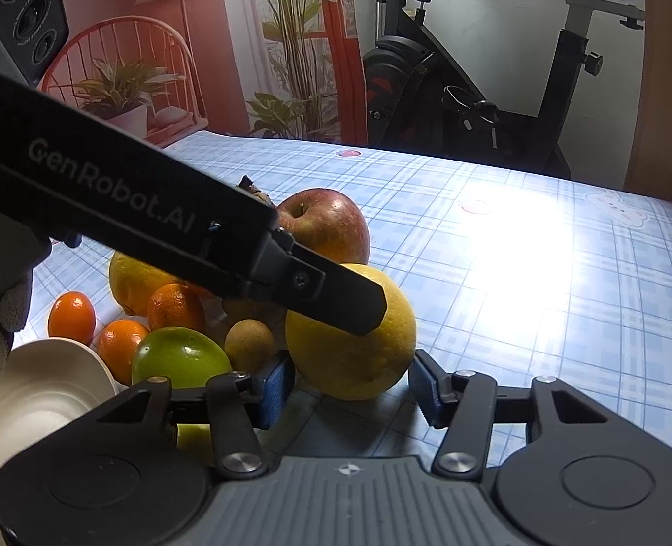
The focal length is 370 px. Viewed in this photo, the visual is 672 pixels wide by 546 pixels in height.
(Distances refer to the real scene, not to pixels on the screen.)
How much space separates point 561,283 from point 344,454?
179 millimetres

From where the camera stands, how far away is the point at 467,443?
0.06 metres

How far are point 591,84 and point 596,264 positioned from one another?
3.174 feet

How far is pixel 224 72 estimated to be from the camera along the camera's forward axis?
0.83 metres

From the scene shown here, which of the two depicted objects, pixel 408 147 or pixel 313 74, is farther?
pixel 408 147

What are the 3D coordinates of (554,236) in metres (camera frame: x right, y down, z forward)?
(0.173, -0.030, 0.257)

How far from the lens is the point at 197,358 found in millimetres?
152

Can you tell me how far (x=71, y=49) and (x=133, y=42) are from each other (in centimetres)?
16.1

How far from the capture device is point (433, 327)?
201mm

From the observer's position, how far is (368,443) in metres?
0.15

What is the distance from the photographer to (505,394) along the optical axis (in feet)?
0.28

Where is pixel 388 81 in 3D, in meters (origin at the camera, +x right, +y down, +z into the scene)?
(0.164, -0.612, 1.058)

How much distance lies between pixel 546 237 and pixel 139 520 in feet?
0.98

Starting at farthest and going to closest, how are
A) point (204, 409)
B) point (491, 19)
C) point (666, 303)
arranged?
point (491, 19), point (666, 303), point (204, 409)

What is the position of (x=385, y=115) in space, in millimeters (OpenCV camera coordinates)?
(160, -521, 1135)

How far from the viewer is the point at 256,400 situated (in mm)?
94

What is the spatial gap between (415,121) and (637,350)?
1.06 meters

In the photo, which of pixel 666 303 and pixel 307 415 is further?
pixel 666 303

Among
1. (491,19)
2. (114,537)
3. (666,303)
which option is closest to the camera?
(114,537)

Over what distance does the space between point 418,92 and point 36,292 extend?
1077 mm

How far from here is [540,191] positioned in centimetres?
31.1

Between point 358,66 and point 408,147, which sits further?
point 408,147

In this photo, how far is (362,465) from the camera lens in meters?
0.06
